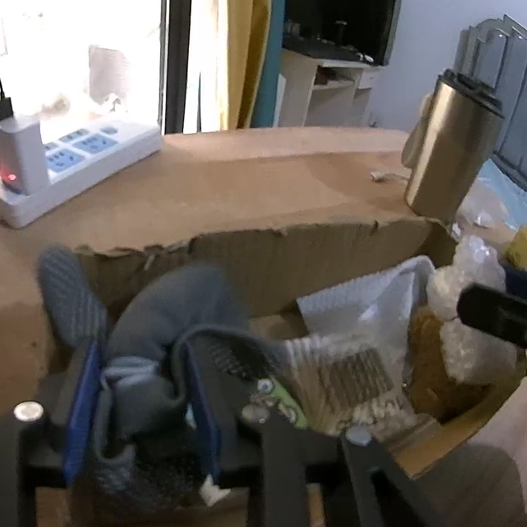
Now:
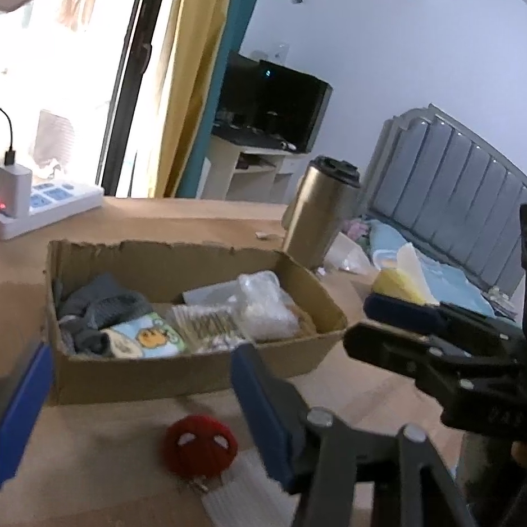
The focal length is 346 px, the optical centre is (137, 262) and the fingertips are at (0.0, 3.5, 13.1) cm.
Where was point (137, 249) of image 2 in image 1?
[222, 241]
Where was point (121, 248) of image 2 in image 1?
[192, 249]
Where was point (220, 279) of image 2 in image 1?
[354, 273]
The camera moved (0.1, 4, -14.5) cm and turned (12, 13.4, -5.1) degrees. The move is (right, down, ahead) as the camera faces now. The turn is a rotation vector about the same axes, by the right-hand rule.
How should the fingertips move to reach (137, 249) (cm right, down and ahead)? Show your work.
Match in image 1: (222, 241)
Lens distortion: small
Corrected for the turn = (222, 241) rotated by (-12, -13.4, 5.1) degrees = (138, 318)
Shift in y = 318 - 249 = 69 px
Pixels from centre = 318 - 262 = 56 px
Depth = (focal length * move down - pixels from centre * move ahead) / shift = (346 * 4 - 56 * (-14.5)) / 69 = (1384 - (-812)) / 69 = 2196 / 69 = 31.8 cm
Right of the camera = (x - centre x) * depth / focal length = (137 - 137) * 31.8 / 346 = 0.0 cm
Down from the camera = (y - centre y) * depth / focal length = (249 - 262) * 31.8 / 346 = -1.2 cm
Offset = (right, down, depth) - fingertips = (0.0, -1.2, 31.8) - (0.0, 3.5, 13.1) = (0.0, -4.7, 18.7) cm
If I closed now, would that point be between the fingertips? no
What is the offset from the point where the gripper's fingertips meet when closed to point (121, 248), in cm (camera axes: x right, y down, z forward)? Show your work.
Match in image 1: (192, 249)
Lens distortion: small
Corrected for the turn = (192, 249) rotated by (-12, -13.4, 5.1) degrees = (108, 323)
Shift in y = 323 - 248 = 75 px
Pixels from centre = 323 - 262 = 61 px
Depth = (focal length * move down - pixels from centre * move ahead) / shift = (346 * 4 - 61 * (-14.5)) / 75 = (1384 - (-884.5)) / 75 = 2268.5 / 75 = 30.2 cm
Right of the camera = (x - centre x) * depth / focal length = (121 - 137) * 30.2 / 346 = -1.4 cm
Down from the camera = (y - centre y) * depth / focal length = (248 - 262) * 30.2 / 346 = -1.2 cm
Offset = (right, down, depth) - fingertips = (-1.4, -1.2, 30.2) - (0.0, 3.5, 13.1) = (-1.4, -4.7, 17.1) cm
If I closed now, would that point be between the fingertips? no
